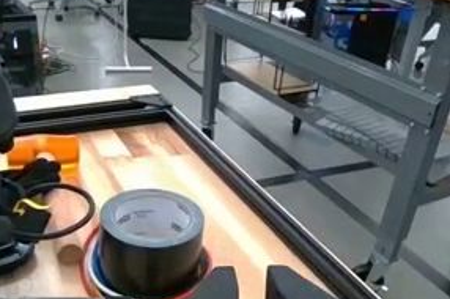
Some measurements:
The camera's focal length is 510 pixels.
gripper aperture needed for the grey tape roll seen at 153,219 in inches? Leave out the unit. 3.9
